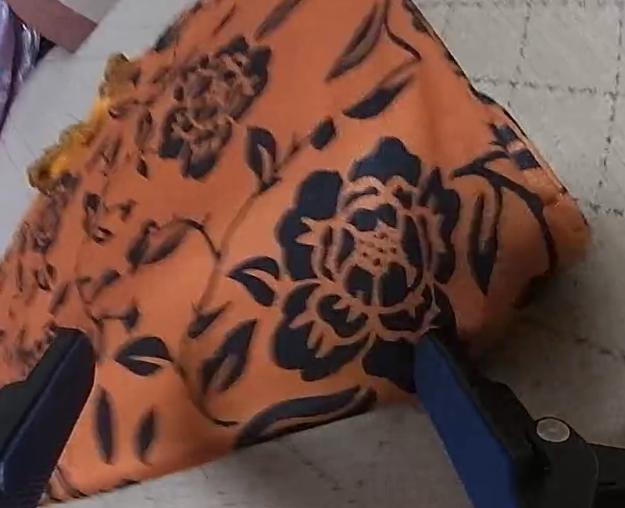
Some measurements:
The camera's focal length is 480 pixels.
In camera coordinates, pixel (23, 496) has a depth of 2.6 in.
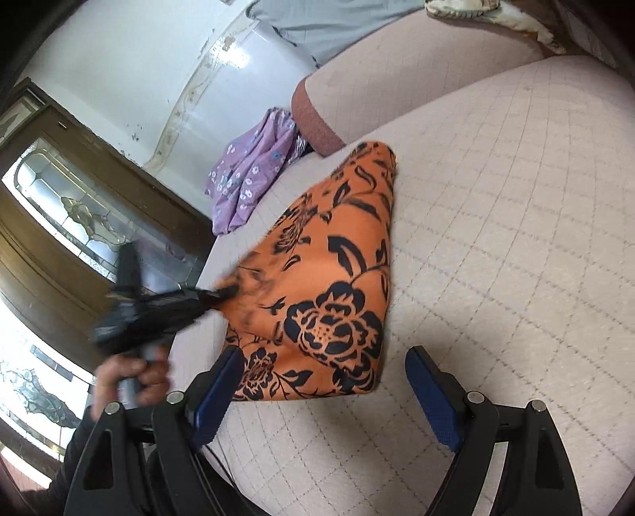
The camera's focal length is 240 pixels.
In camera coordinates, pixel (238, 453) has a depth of 7.9 in.
